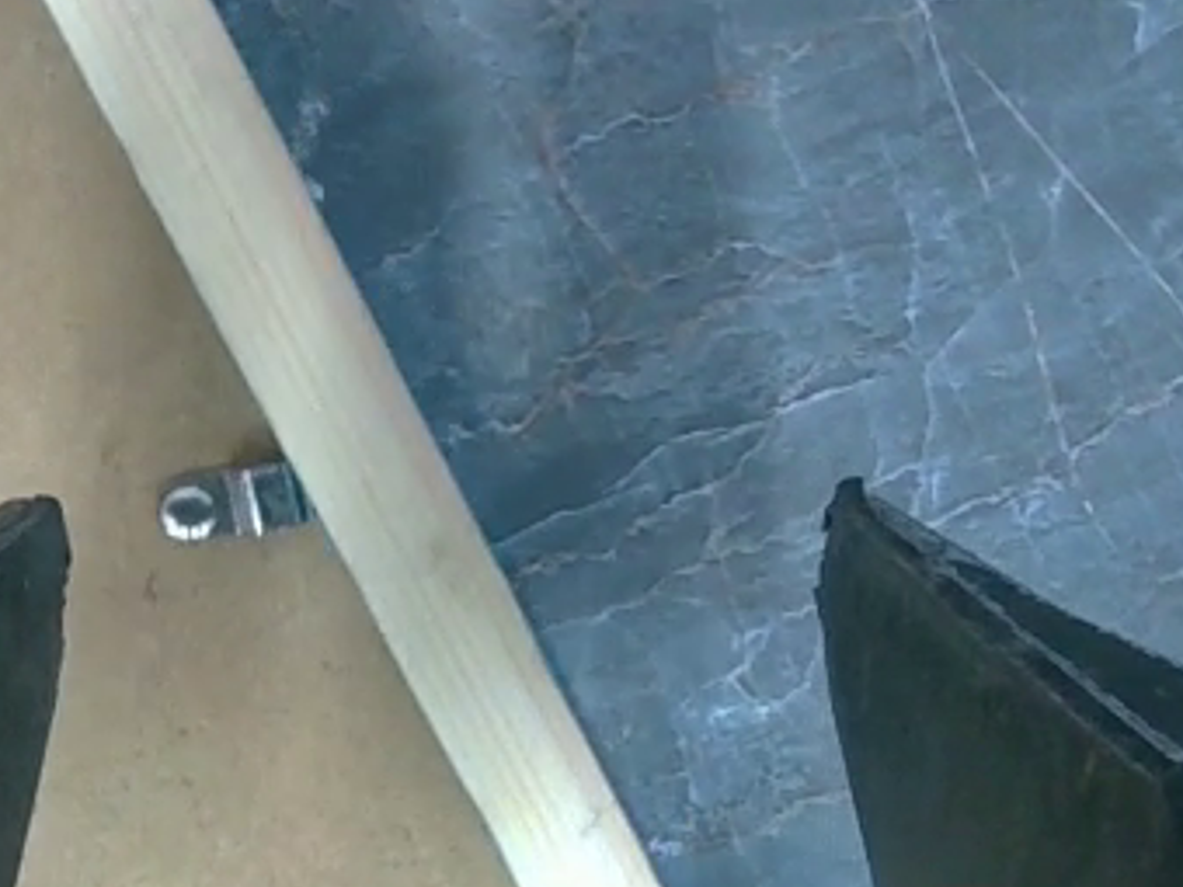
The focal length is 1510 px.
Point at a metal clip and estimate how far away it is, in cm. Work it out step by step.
Pixel: (231, 502)
Opposite edges: (160, 511), (305, 495)
Size in the image = √((305 − 160)² + (511 − 495)²) = 146 px
Real size ≈ 1.7 cm
Distance = focal length × real size / size in the image = 1510 × 1.7 / 146 = 17.6 cm
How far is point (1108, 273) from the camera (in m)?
0.187
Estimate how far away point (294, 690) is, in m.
0.183
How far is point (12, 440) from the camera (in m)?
0.173
